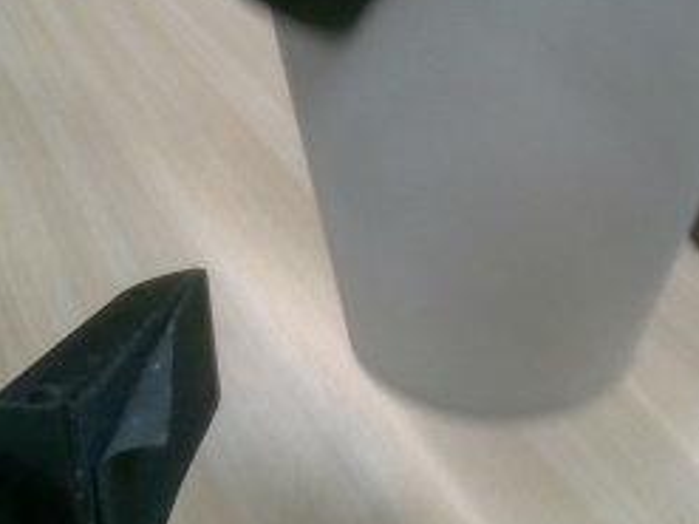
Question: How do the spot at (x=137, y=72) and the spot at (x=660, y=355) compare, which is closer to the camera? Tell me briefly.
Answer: The spot at (x=660, y=355), I think.

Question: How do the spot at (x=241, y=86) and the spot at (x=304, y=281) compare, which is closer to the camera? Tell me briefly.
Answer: The spot at (x=304, y=281), I think.

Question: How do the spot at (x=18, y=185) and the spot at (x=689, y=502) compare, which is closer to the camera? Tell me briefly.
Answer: The spot at (x=689, y=502), I think.

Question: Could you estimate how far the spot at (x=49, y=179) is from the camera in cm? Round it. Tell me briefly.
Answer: Around 23cm.

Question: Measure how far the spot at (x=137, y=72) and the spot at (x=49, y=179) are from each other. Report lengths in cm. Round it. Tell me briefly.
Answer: Approximately 9cm.

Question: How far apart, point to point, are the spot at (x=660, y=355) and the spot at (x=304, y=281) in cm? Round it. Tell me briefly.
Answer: Around 13cm, point to point.

